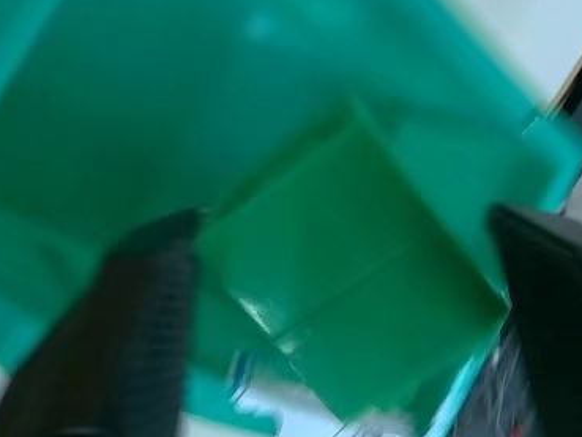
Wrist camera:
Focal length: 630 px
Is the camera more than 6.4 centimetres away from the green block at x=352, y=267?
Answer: Yes
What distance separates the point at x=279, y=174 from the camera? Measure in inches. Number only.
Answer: 4.1
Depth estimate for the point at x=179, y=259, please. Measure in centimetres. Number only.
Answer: 8.8
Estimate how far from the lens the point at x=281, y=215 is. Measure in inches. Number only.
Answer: 4.0
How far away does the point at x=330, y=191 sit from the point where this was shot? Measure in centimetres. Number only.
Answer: 10.1
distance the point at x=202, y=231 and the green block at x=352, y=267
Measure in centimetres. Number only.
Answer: 2.5
